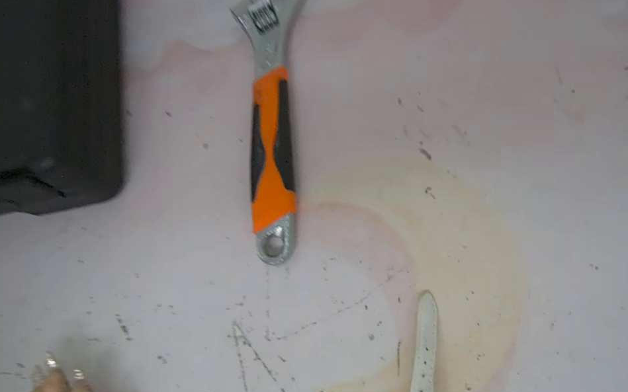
(1) Estimate how far from the lens the point at (219, 286) is. [mm] Just the number.
Solution: 286
(2) camera to the point at (594, 332) distance pls
[mm] Just the number.
Solution: 227
(3) I need to know: is the point at (245, 141) nearer the camera than the point at (523, 279) is?
Solution: No
(4) Can you tell me which is farther away, the point at (349, 49) or the point at (520, 250)?
Solution: point at (349, 49)
